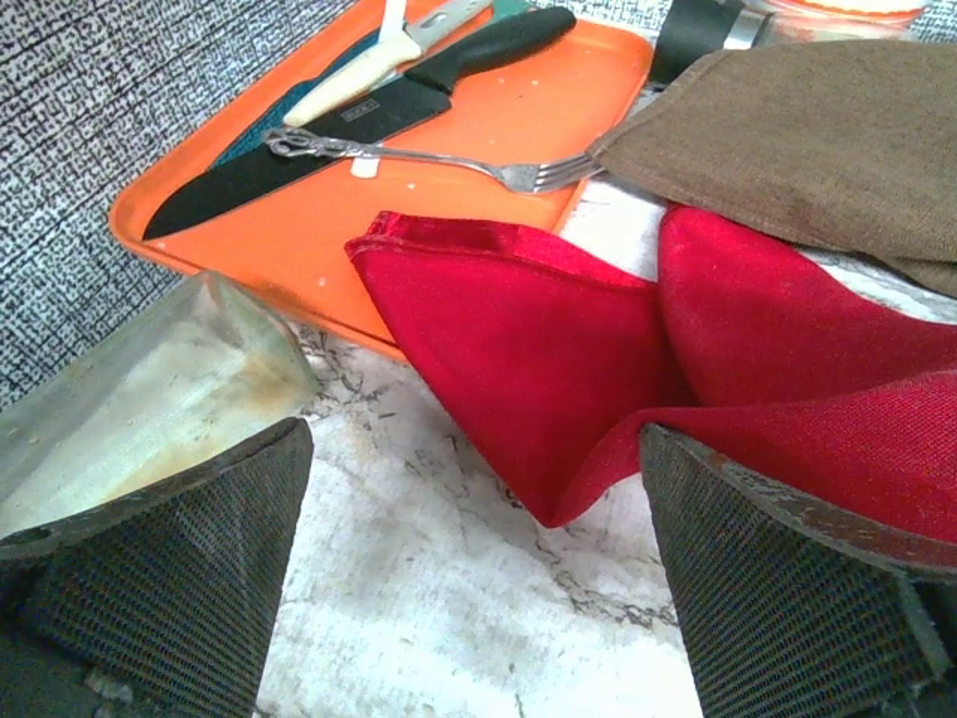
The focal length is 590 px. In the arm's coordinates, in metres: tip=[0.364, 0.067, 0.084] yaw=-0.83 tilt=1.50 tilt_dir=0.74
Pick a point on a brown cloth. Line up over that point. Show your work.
Brown cloth: pixel (815, 142)
Going straight down, the gripper lands at: (460, 540)
Offset right in the picture ≈ 0.163 m
Offset up in the picture ≈ 0.165 m
Picture right, in the arm's axes = (cos(yaw), sin(yaw)) = (cos(-0.83), sin(-0.83)) = (0.675, -0.738)
Picture up, in the arm's axes = (-sin(yaw), cos(yaw)) = (0.738, 0.675)
Move = offset right × picture right + offset up × picture up = 0.163 × (0.675, -0.738) + 0.165 × (0.738, 0.675) = (0.232, -0.009) m
Goal = tip + move = (0.364, 0.067) + (0.232, -0.009) = (0.596, 0.058) m
Length of the move = √(0.232² + (-0.009)²) = 0.232 m
Lined up before the move (within 0.02 m)? 0.232 ≥ 0.02, so no
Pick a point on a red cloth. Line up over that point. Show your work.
Red cloth: pixel (549, 350)
Going straight down, the gripper lands at: (460, 540)
Offset right in the picture ≈ 0.036 m
Offset up in the picture ≈ 0.074 m
Picture right, in the arm's axes = (cos(yaw), sin(yaw)) = (cos(-0.83), sin(-0.83)) = (0.675, -0.738)
Picture up, in the arm's axes = (-sin(yaw), cos(yaw)) = (0.738, 0.675)
Move = offset right × picture right + offset up × picture up = 0.036 × (0.675, -0.738) + 0.074 × (0.738, 0.675) = (0.079, 0.023) m
Goal = tip + move = (0.364, 0.067) + (0.079, 0.023) = (0.443, 0.090) m
Length of the move = √(0.079² + 0.023²) = 0.082 m
Lined up before the move (within 0.02 m)? 0.082 ≥ 0.02, so no
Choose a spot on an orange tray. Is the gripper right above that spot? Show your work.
Orange tray: pixel (540, 108)
Going straight down, the gripper lands at: (460, 540)
Offset right in the picture ≈ 0.047 m
Offset up in the picture ≈ 0.272 m
Picture right, in the arm's axes = (cos(yaw), sin(yaw)) = (cos(-0.83), sin(-0.83)) = (0.675, -0.738)
Picture up, in the arm's axes = (-sin(yaw), cos(yaw)) = (0.738, 0.675)
Move = offset right × picture right + offset up × picture up = 0.047 × (0.675, -0.738) + 0.272 × (0.738, 0.675) = (0.232, 0.149) m
Goal = tip + move = (0.364, 0.067) + (0.232, 0.149) = (0.596, 0.216) m
Length of the move = √(0.232² + 0.149²) = 0.276 m
Lined up (within 0.02 m)? 0.276 ≥ 0.02, so no
